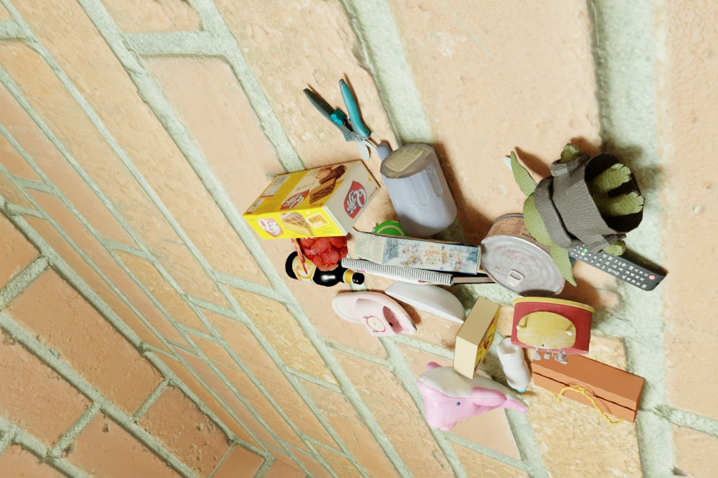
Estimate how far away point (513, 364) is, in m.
1.100
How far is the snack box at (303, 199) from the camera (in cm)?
100.8
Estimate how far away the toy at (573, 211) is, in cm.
71.7
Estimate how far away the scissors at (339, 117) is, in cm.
87.2
